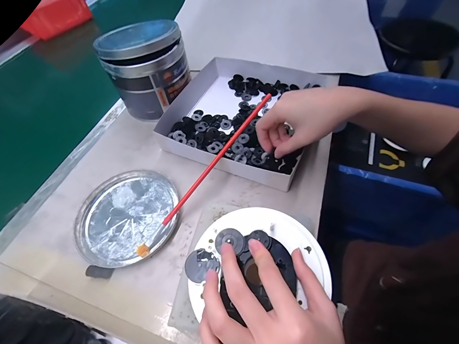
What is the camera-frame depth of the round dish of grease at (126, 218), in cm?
29.2
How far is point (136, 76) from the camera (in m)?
0.315
